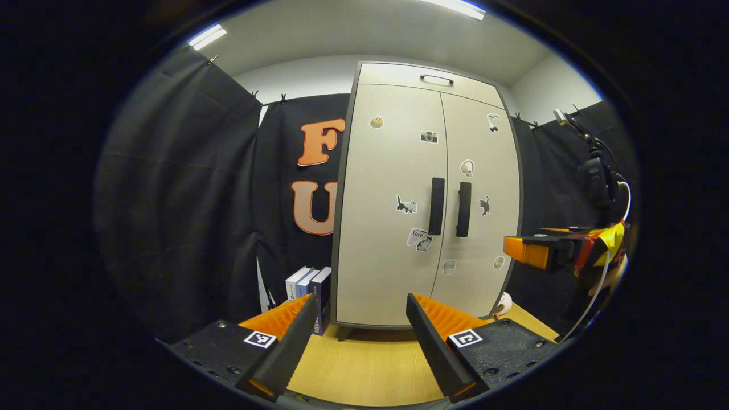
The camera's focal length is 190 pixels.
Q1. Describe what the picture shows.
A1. A fisheye view past a gripper's two jaws shows a two-door cabinet covered in stickers on a wooden surface, with dark curtains, books and orange letters around it.

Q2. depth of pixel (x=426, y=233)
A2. The depth is 42.2 cm.

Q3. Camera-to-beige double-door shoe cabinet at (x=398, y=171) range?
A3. Around 42.6 cm.

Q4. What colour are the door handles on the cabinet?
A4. The door handles are black.

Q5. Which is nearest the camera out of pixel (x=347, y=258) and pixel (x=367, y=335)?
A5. Pixel (x=347, y=258) is nearer.

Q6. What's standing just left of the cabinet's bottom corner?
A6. It's a small group of upright books.

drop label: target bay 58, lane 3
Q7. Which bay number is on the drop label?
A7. Bay 58

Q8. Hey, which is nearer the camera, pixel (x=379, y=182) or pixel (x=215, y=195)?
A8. Closer: pixel (x=379, y=182)

